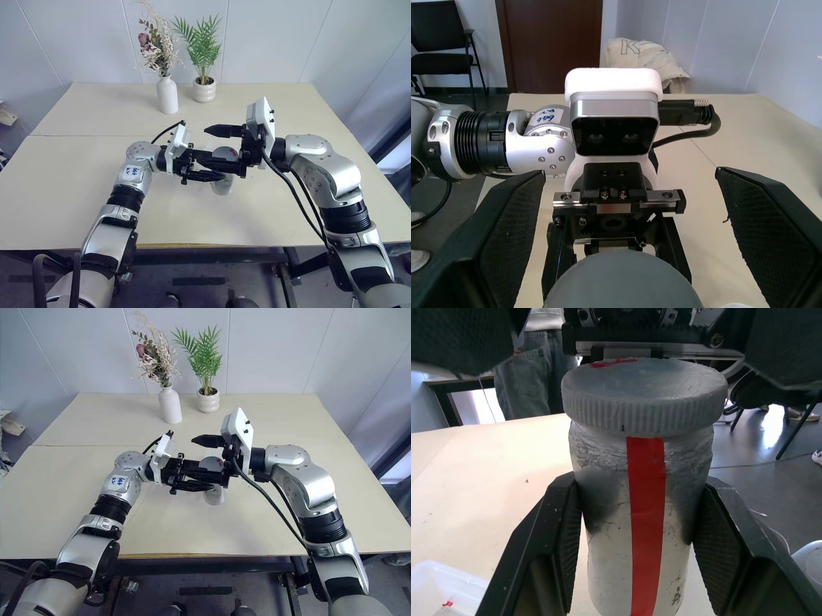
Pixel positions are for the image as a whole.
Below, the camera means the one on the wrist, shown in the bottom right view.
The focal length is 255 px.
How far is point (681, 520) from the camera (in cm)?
7.6
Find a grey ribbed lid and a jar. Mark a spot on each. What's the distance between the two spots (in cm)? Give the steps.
Grey ribbed lid: pixel (644, 395), depth ~ 6.0 cm
Jar: pixel (645, 519), depth ~ 7.2 cm
Difference across the image ~ 3.2 cm
Depth difference = 7.2 - 6.0 = 1.2 cm
Straight-line distance = sqrt(difference across the image**2 + depth difference**2) = sqrt(3.2**2 + 1.2**2) = 3.4 cm
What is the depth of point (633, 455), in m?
0.06
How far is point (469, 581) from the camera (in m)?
0.23
